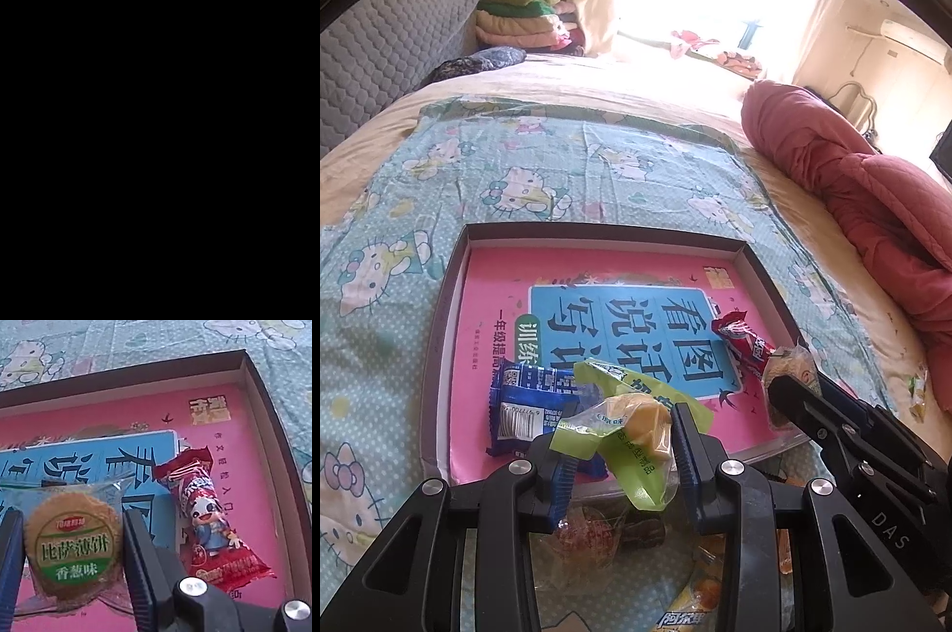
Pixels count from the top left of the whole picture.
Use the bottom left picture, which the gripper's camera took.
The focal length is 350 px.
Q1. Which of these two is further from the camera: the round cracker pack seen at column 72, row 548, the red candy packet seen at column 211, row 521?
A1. The red candy packet, it's more distant.

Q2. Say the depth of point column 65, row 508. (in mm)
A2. It's 115mm away.

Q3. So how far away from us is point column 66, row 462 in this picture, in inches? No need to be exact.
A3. Estimated at 10in.

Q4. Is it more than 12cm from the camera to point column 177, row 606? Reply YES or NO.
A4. NO.

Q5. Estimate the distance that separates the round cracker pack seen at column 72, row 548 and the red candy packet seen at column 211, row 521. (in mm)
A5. Close to 76mm.

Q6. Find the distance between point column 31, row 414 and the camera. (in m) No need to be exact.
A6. Point column 31, row 414 sits about 0.32m away.

